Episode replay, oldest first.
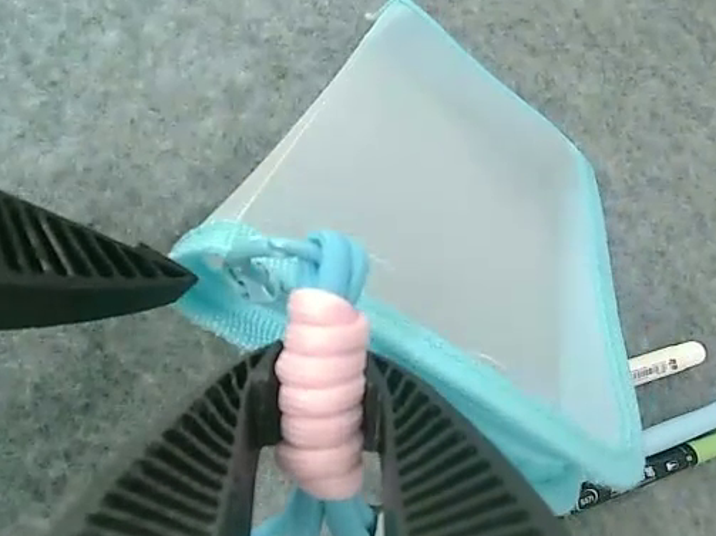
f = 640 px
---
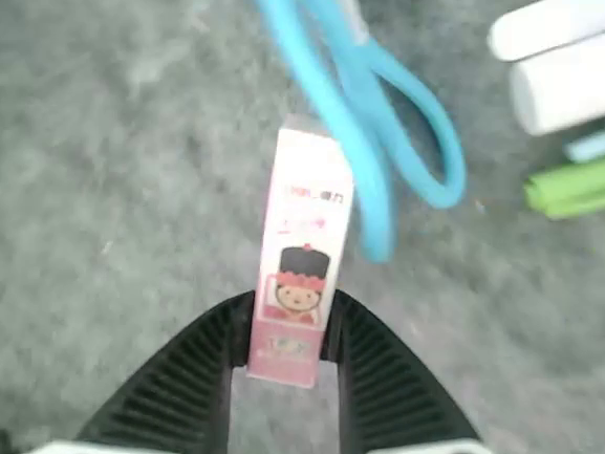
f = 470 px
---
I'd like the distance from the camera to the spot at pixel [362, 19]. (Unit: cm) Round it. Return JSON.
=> {"estimate_cm": 12}
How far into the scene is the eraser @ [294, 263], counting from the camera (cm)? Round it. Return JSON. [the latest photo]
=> {"estimate_cm": 11}
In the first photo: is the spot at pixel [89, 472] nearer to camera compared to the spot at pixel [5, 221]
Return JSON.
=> {"estimate": false}
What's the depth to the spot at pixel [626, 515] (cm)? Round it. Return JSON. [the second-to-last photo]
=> {"estimate_cm": 28}
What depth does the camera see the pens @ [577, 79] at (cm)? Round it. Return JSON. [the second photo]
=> {"estimate_cm": 11}
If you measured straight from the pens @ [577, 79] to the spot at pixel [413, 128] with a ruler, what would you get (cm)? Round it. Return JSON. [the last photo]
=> {"estimate_cm": 4}
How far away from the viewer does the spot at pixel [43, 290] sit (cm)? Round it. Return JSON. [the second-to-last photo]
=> {"estimate_cm": 13}
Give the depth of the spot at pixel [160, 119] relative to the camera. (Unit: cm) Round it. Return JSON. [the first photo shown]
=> {"estimate_cm": 29}
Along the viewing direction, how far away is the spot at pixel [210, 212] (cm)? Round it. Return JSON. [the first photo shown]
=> {"estimate_cm": 28}
